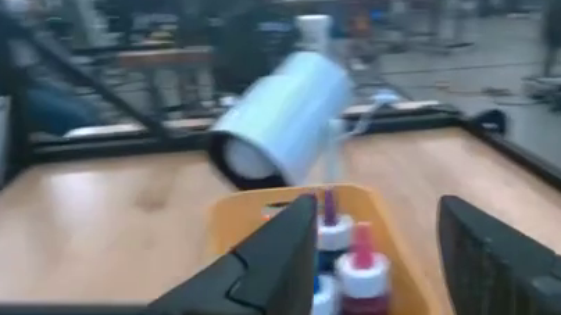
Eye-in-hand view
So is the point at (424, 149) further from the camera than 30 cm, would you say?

Yes.

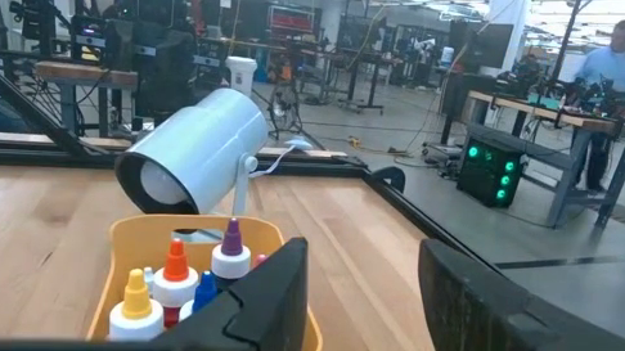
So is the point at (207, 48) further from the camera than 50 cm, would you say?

Yes.

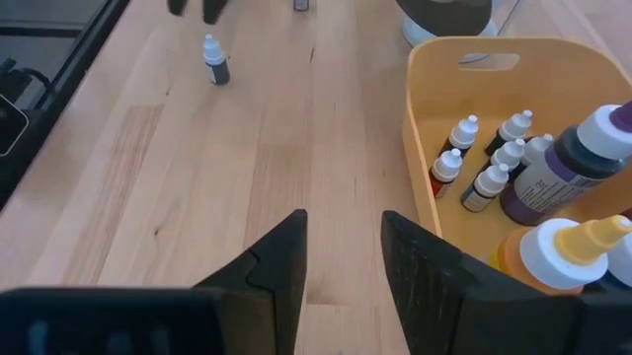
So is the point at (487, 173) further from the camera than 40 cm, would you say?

No.

